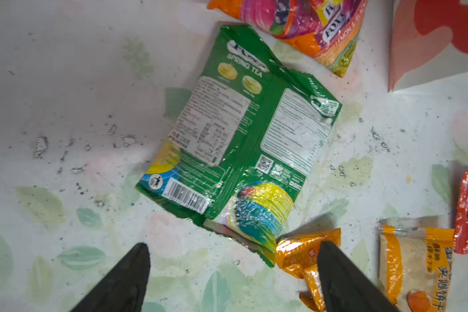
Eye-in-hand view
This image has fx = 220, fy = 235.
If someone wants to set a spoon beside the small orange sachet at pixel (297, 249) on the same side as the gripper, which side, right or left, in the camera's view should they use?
left
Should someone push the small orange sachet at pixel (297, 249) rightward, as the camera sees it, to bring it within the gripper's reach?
no
